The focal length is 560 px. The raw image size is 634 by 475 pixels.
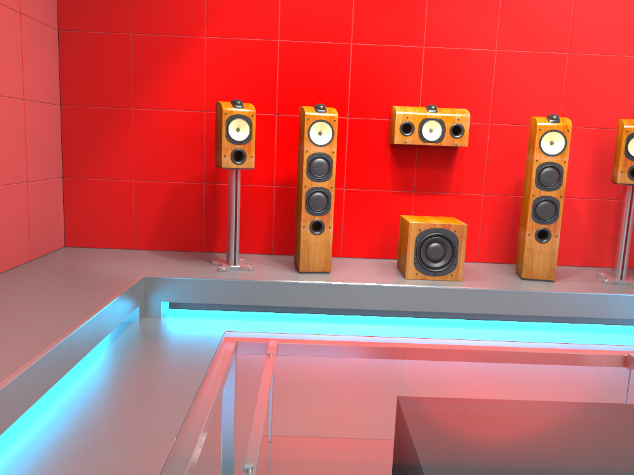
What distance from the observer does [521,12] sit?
150 inches

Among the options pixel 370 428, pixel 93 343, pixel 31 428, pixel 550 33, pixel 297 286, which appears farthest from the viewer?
pixel 550 33

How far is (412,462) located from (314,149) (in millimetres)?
2867

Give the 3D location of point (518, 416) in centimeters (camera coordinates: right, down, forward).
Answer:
(28, 25, 78)

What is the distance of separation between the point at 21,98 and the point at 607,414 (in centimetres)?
355

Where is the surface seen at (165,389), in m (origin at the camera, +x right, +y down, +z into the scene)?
(-0.64, 0.65, 2.38)

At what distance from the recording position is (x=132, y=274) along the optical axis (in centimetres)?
331

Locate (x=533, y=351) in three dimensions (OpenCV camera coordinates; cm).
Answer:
(40, 21, 103)

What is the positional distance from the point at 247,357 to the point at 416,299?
97.7 inches

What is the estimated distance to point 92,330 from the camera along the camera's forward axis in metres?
2.51

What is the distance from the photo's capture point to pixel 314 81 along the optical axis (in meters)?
3.88

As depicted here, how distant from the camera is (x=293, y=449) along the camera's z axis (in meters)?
0.67

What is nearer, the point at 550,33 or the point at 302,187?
the point at 302,187

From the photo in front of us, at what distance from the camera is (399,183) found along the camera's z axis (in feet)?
13.1

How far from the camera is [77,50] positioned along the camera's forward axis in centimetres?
382

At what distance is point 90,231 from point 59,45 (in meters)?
1.29

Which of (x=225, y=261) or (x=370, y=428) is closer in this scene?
(x=370, y=428)

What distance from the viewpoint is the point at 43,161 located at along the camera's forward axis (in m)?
3.68

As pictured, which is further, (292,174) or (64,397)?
(292,174)

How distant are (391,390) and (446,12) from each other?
11.6ft

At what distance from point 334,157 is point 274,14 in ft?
3.80

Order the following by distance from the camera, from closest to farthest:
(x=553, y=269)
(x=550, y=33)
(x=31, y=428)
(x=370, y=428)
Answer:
1. (x=370, y=428)
2. (x=31, y=428)
3. (x=553, y=269)
4. (x=550, y=33)

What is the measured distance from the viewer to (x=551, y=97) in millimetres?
3911
